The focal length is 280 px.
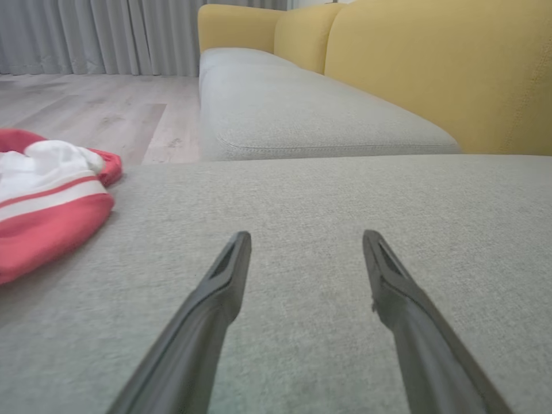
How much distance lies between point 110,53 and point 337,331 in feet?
12.47

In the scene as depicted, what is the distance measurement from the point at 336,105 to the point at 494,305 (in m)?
0.60

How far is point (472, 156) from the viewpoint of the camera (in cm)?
38.0

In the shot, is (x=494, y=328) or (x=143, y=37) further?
(x=143, y=37)

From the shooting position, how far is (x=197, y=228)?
20.1 centimetres

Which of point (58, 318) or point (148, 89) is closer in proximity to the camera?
point (58, 318)

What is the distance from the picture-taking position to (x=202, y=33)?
8.041ft

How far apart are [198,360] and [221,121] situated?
58.1cm

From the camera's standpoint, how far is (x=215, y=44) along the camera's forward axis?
248.4 cm

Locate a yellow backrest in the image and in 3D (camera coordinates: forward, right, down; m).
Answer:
[474,74], at (0.610, 0.460, -0.311)

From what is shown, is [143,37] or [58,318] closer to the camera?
[58,318]

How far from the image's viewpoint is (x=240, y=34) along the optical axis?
96.69 inches

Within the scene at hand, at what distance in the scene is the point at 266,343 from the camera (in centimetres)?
12.7

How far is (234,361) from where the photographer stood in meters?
0.12

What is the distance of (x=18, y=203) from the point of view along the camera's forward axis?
181mm

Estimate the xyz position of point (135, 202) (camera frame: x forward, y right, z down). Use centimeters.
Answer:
(23.6, -11.1, -0.4)

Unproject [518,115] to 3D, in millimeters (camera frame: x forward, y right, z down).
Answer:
(536, 509, -194)

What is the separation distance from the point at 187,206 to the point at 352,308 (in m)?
0.15
